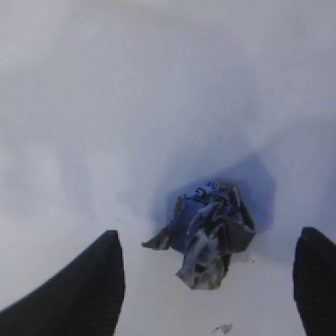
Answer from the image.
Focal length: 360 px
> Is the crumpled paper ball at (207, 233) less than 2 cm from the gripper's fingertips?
Yes
